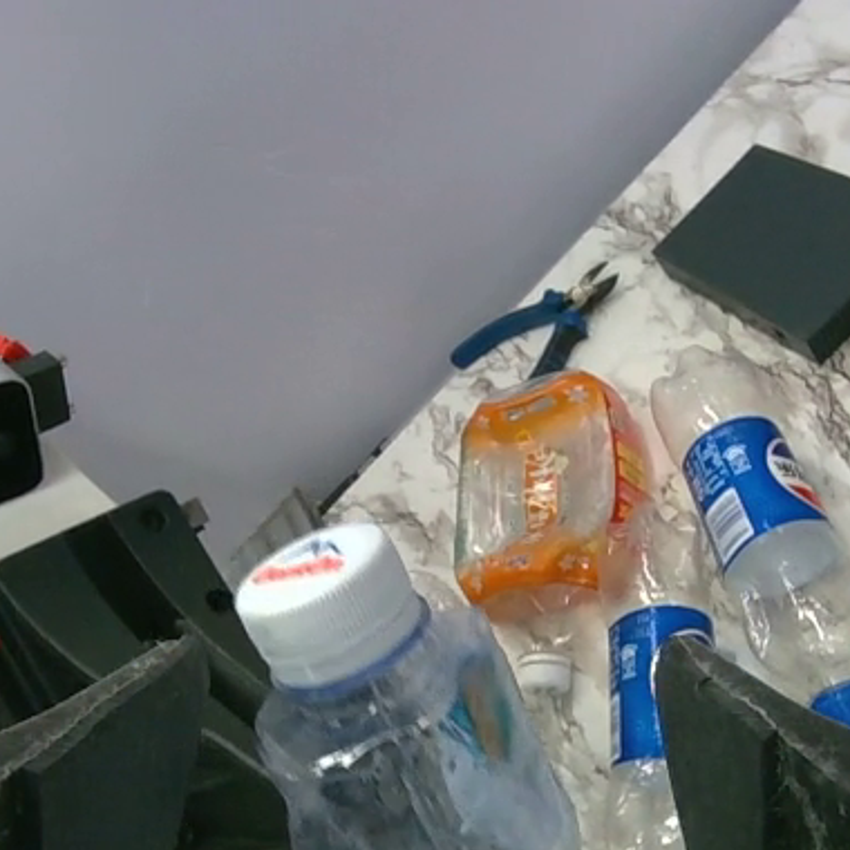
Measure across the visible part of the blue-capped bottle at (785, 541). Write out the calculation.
Actual span ≈ 5.4 cm
Endpoints: (722, 568), (829, 523)
Span in the image = √((829 - 722)² + (568 - 523)²) = 116 px
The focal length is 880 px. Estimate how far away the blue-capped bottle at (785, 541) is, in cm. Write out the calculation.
Distance from the camera = focal length × actual span / span in the image = 880 × 5.4 / 116 = 41.0 cm
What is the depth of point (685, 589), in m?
0.48
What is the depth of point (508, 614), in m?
0.53
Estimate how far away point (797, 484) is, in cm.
43.2
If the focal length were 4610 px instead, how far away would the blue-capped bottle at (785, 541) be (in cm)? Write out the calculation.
Distance from the camera = focal length × actual span / span in the image = 4610 × 5.4 / 116 = 214.6 cm
